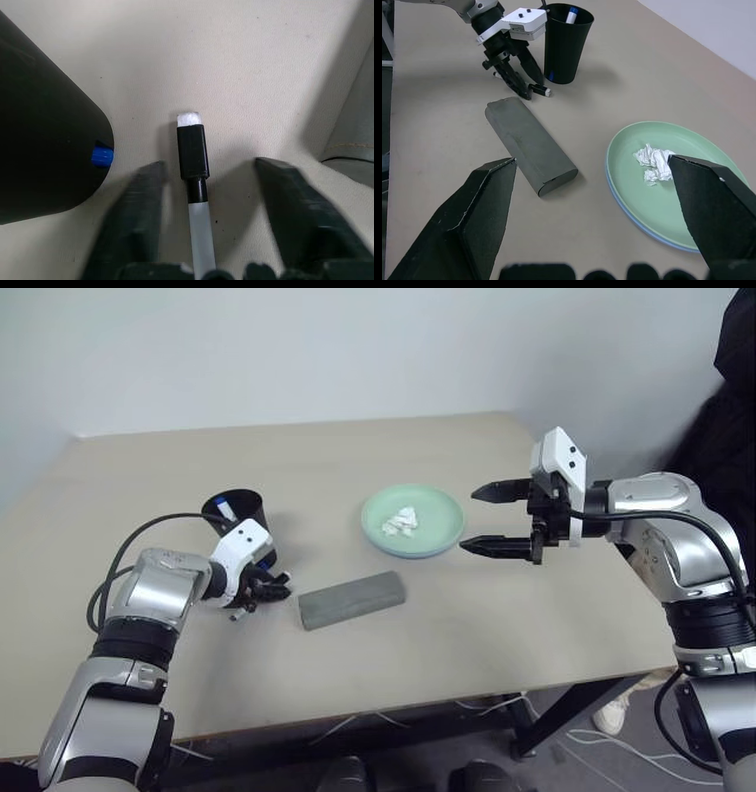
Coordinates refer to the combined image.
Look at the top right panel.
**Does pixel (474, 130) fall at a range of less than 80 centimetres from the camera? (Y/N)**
Y

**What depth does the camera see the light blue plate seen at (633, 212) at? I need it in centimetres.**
approx. 27.0 centimetres

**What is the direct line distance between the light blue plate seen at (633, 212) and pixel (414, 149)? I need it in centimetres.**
approx. 28.3 centimetres

